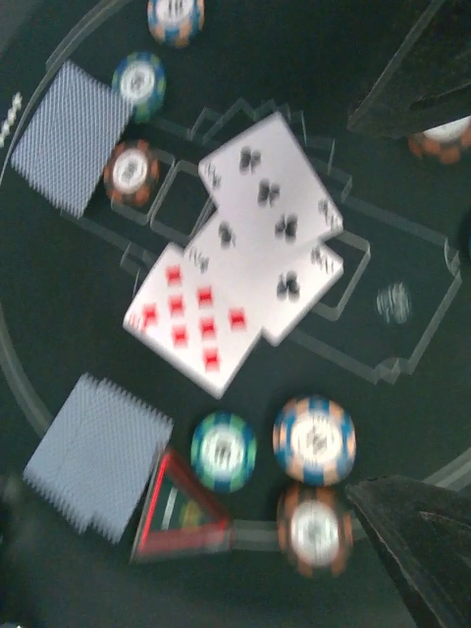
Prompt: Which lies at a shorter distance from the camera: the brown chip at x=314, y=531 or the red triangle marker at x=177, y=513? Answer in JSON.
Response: {"answer": "brown chip"}

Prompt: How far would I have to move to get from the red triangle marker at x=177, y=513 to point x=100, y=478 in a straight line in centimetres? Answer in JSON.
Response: {"answer_cm": 6.1}

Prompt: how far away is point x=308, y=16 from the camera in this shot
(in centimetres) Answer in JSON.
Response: {"answer_cm": 24.2}

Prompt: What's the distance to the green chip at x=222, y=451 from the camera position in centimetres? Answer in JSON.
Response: {"answer_cm": 23.0}

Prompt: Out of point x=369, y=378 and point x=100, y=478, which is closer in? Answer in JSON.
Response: {"answer": "point x=369, y=378"}

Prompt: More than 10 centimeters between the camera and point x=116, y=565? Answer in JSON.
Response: {"answer": true}

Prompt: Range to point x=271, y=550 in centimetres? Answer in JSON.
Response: {"answer_cm": 23.1}

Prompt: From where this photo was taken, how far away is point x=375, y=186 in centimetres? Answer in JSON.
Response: {"answer_cm": 22.6}

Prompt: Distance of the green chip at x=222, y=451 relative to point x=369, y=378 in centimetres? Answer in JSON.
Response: {"answer_cm": 9.7}

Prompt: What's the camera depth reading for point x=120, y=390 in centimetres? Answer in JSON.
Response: {"answer_cm": 26.1}

